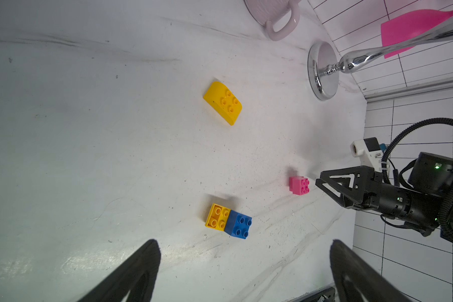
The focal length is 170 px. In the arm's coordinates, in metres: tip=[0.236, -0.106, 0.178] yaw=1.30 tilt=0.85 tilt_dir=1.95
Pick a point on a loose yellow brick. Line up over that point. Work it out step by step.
Loose yellow brick: at (223, 102)
Spot straight below the gripper: (155, 194)
Offset right in the image ≈ 0.091 m
Offset up in the image ≈ 0.123 m
Image right, in the arm's axes = (cos(yaw), sin(yaw)) = (cos(1.30), sin(1.30)) = (0.267, 0.964)
Image up, in the arm's axes = (-sin(yaw), cos(yaw)) = (-0.964, 0.267)
Move = offset right × image right + offset up × image up = 0.091 × (0.267, 0.964) + 0.123 × (-0.964, 0.267) = (-0.094, 0.121) m
New position = tip + move = (0.236, -0.106) + (-0.094, 0.121) = (0.142, 0.015) m
Distance to move = √((-0.094)² + 0.121²) = 0.153 m
Lined up to begin with (within 0.02 m)? 0.153 ≥ 0.02, so no
